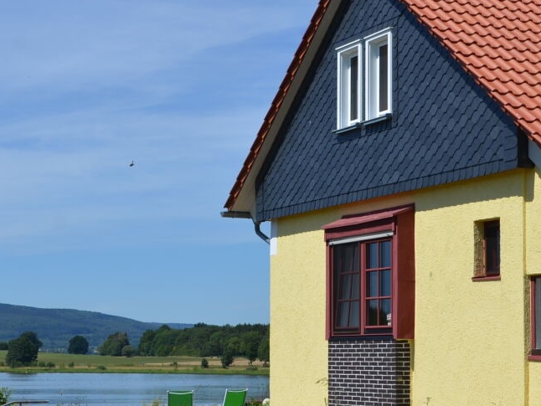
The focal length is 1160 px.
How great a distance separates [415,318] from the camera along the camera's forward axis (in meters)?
16.8

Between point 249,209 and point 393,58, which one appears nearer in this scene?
point 393,58

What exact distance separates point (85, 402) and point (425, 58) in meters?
6.71

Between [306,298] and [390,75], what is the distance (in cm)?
430

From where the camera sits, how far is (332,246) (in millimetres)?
18522

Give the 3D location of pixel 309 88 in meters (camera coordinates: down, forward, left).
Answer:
(-1.94, 19.69, -0.66)

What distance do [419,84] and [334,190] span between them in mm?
2691

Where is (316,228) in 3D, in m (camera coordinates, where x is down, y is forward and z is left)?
(0.43, 19.33, -0.77)

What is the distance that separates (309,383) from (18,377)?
133 feet

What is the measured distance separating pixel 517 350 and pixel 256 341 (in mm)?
22669

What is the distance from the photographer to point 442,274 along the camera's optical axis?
1613 centimetres

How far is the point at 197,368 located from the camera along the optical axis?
65711mm

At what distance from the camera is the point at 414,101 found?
16720 millimetres

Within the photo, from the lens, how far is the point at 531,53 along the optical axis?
16161 millimetres

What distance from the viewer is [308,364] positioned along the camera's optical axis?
1947cm

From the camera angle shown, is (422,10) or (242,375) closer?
(422,10)

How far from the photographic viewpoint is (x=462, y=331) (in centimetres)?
1565

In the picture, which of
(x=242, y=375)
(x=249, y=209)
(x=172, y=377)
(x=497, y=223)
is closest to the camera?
(x=497, y=223)

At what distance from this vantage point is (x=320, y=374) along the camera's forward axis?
19.0 m

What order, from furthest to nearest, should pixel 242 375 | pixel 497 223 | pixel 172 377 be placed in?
pixel 172 377 → pixel 242 375 → pixel 497 223

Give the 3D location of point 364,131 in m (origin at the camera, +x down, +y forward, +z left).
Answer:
(-1.11, 17.96, -1.45)

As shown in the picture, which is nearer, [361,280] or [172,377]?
[361,280]

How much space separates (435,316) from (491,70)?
11.5ft
